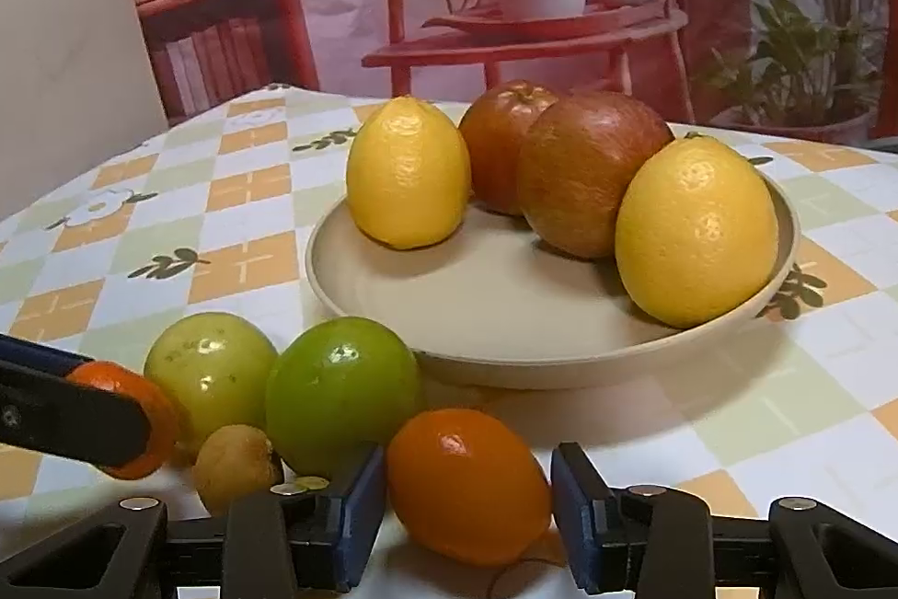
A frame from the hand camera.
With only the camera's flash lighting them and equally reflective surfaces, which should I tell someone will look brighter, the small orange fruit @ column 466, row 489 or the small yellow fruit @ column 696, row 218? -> The small orange fruit
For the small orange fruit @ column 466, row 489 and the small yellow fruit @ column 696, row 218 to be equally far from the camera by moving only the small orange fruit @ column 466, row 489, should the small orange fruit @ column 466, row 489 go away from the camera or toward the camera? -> Away from the camera
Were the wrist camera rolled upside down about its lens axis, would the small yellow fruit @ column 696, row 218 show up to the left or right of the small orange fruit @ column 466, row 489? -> Left
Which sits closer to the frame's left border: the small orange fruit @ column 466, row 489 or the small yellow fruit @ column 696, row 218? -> The small orange fruit
